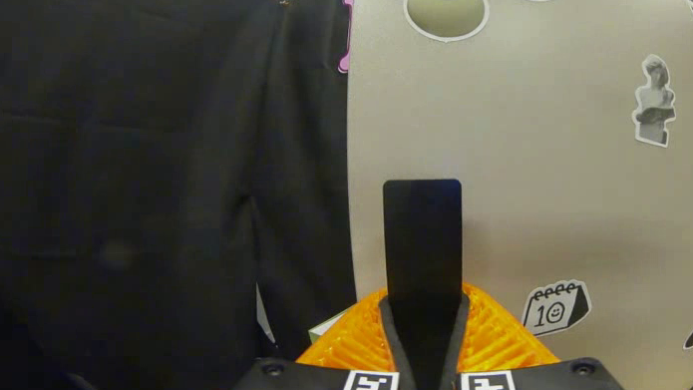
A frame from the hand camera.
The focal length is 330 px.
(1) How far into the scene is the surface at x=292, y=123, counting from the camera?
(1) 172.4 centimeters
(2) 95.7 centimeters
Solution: 2
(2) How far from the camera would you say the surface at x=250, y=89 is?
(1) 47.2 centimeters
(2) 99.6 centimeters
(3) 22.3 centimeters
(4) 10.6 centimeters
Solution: 2
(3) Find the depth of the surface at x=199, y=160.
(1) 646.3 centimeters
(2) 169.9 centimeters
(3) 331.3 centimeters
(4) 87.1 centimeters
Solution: 4
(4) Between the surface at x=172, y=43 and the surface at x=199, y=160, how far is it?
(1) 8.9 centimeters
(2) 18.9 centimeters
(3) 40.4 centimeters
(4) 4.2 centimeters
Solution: 3
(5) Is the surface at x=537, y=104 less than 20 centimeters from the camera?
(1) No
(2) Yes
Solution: 2
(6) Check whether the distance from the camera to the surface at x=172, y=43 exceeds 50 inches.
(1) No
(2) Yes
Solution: 1
